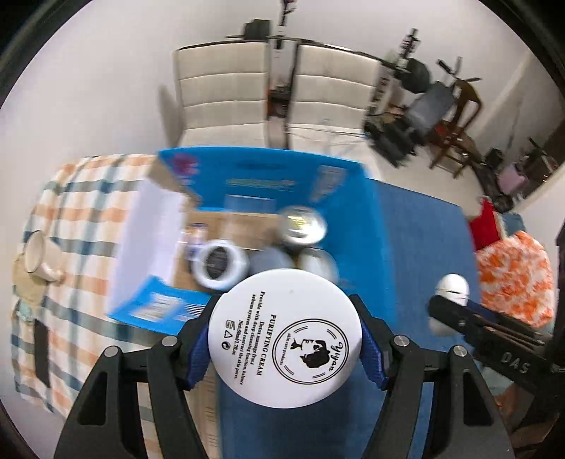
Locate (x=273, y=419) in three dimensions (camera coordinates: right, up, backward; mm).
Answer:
(-17, -271, -244)

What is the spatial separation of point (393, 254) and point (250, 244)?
0.266 metres

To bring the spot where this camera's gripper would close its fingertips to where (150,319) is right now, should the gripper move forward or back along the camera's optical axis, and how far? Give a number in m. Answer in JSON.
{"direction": "forward", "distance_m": 0.061}

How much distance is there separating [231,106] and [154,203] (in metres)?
0.764

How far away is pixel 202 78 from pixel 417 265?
0.998 meters

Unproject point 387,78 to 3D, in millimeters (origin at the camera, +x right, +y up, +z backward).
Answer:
(871, 1375, -1294)

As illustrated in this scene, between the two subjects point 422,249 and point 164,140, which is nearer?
point 422,249

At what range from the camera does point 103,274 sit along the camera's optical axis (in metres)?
0.288

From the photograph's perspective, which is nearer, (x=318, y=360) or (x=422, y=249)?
(x=318, y=360)

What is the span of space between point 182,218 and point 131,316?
7.36 inches

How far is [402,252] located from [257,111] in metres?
0.843

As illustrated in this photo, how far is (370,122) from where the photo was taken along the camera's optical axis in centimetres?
156.7

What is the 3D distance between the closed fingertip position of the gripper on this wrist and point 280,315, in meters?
0.044

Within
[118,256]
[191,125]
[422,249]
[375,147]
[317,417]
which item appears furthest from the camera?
[375,147]

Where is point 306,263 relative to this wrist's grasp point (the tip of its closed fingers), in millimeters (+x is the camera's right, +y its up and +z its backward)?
(30, 3, -166)

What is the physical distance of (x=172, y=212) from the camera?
31.3 centimetres

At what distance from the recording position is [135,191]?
359 millimetres

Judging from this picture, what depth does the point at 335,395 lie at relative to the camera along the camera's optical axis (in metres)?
0.270

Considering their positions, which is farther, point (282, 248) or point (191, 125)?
point (191, 125)

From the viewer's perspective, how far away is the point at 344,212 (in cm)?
32.5

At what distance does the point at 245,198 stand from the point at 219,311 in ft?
0.938

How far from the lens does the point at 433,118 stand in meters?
1.196

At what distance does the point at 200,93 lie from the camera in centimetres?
72.7

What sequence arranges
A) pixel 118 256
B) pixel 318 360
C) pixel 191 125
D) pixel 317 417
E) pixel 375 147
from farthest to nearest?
1. pixel 375 147
2. pixel 191 125
3. pixel 317 417
4. pixel 118 256
5. pixel 318 360

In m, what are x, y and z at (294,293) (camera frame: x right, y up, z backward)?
(0.004, -0.022, -0.089)

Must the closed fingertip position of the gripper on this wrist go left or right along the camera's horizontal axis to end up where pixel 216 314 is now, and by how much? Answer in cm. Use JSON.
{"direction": "left", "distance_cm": 2.9}

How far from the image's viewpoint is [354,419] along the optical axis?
25.3 cm
